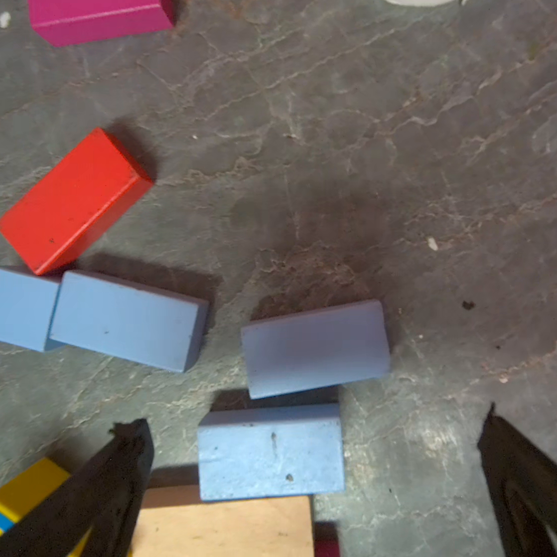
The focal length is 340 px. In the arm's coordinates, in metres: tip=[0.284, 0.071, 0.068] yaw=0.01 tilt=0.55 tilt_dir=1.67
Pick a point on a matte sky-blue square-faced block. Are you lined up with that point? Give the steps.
Matte sky-blue square-faced block: pixel (306, 351)
Going straight down, the gripper lands at: (319, 390)
Gap right in the picture ≈ -0.006 m
Gap up in the picture ≈ 0.015 m
Picture right, in the arm's axes = (cos(yaw), sin(yaw)) = (cos(0.01), sin(0.01)) = (1.000, 0.010)
Picture up, in the arm's axes = (-sin(yaw), cos(yaw)) = (-0.010, 1.000)
Move = gap right × picture right + gap up × picture up = -0.006 × (1.000, 0.010) + 0.015 × (-0.010, 1.000) = (-0.006, 0.015) m
New position = tip + move = (0.284, 0.071) + (-0.006, 0.015) = (0.278, 0.086) m
Distance to move = √((-0.006)² + 0.015²) = 0.016 m
Lined up (within 0.02 m)? 0.016 < 0.02, so yes
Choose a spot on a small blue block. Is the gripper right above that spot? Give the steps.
Small blue block: pixel (266, 451)
Going straight down, the gripper lands at: (319, 390)
Gap right in the picture ≈ -0.021 m
Gap up in the picture ≈ -0.023 m
Picture right, in the arm's axes = (cos(yaw), sin(yaw)) = (cos(0.01), sin(0.01)) = (1.000, 0.010)
Picture up, in the arm's axes = (-sin(yaw), cos(yaw)) = (-0.010, 1.000)
Move = gap right × picture right + gap up × picture up = -0.021 × (1.000, 0.010) + (-0.023) × (-0.010, 1.000) = (-0.021, -0.023) m
New position = tip + move = (0.284, 0.071) + (-0.021, -0.023) = (0.263, 0.048) m
Distance to move = √((-0.021)² + (-0.023)²) = 0.031 m
Lined up (within 0.02 m)? 0.031 ≥ 0.02, so no
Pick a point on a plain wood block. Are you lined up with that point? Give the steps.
Plain wood block: pixel (185, 526)
Going straight down, the gripper lands at: (319, 390)
Gap right in the picture ≈ -0.055 m
Gap up in the picture ≈ -0.051 m
Picture right, in the arm's axes = (cos(yaw), sin(yaw)) = (cos(0.01), sin(0.01)) = (1.000, 0.010)
Picture up, in the arm's axes = (-sin(yaw), cos(yaw)) = (-0.010, 1.000)
Move = gap right × picture right + gap up × picture up = -0.055 × (1.000, 0.010) + (-0.051) × (-0.010, 1.000) = (-0.054, -0.052) m
New position = tip + move = (0.284, 0.071) + (-0.054, -0.052) = (0.230, 0.019) m
Distance to move = √((-0.054)² + (-0.052)²) = 0.075 m
Lined up (within 0.02 m)? 0.075 ≥ 0.02, so no
